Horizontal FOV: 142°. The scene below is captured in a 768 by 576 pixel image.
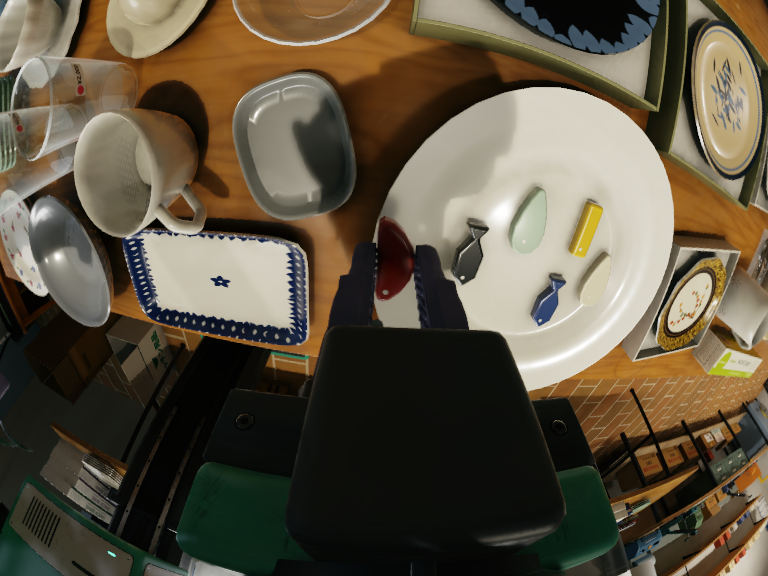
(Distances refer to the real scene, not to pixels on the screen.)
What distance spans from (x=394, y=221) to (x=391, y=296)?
4.1 cm

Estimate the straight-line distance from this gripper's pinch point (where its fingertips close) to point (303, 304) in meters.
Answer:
0.116

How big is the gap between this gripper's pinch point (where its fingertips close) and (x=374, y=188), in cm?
7.8

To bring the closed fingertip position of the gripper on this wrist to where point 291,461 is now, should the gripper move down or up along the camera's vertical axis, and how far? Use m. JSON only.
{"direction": "down", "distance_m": 0.049}

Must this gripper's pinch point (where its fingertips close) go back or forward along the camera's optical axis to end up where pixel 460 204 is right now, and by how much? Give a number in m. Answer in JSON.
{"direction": "forward", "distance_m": 0.039}

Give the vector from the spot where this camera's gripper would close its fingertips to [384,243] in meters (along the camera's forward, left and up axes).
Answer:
(-0.016, 0.006, 0.005)

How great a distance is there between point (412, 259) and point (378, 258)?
1.7 centimetres

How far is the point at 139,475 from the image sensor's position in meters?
0.384

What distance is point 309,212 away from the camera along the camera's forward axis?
0.702ft

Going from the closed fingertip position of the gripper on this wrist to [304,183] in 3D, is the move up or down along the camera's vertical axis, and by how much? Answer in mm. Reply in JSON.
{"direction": "up", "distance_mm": 59}

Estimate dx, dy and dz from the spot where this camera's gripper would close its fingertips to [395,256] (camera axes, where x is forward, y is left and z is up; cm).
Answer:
(-1.2, 0.0, -0.1)

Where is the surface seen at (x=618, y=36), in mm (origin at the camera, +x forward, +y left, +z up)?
(117, -161, 172)

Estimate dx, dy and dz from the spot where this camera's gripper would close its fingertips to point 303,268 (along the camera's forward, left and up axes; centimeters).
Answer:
(6.5, 6.8, -0.2)

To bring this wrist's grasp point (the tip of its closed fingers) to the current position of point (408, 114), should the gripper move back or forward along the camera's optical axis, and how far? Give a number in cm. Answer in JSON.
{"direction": "forward", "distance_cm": 2.3}

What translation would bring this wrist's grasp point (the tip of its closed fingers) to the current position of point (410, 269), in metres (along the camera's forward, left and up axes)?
(-0.008, -0.007, -0.007)

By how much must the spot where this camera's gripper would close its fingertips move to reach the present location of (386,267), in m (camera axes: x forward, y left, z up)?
(-0.009, 0.005, -0.006)

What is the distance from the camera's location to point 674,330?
260 millimetres

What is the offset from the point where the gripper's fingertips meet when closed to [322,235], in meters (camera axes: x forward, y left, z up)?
(0.073, 0.055, 0.025)

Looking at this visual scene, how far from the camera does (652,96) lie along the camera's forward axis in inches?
5.45
